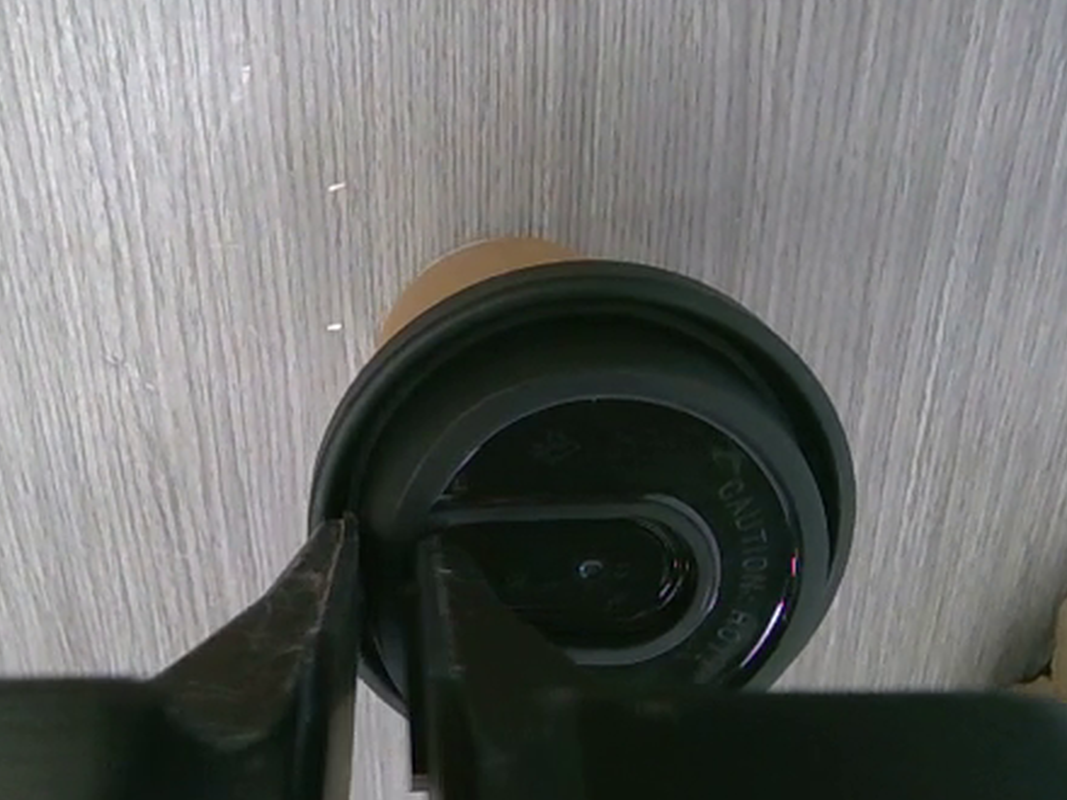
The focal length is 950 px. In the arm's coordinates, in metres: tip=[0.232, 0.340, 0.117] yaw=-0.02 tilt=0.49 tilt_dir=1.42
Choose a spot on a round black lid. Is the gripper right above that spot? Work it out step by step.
Round black lid: pixel (646, 456)
Going straight down, the gripper lands at: (388, 545)
Gap right in the picture ≈ 0.036 m
Gap up in the picture ≈ 0.019 m
Picture right, in the arm's axes = (cos(yaw), sin(yaw)) = (cos(-0.02), sin(-0.02)) = (1.000, -0.020)
Picture up, in the arm's axes = (-sin(yaw), cos(yaw)) = (0.020, 1.000)
Move = gap right · picture right + gap up · picture up = 0.036 · (1.000, -0.020) + 0.019 · (0.020, 1.000) = (0.036, 0.018) m
Goal = tip + move = (0.232, 0.340) + (0.036, 0.018) = (0.268, 0.358) m
Length of the move = √(0.036² + 0.018²) = 0.040 m
Lined up (within 0.02 m)? 0.040 ≥ 0.02, so no
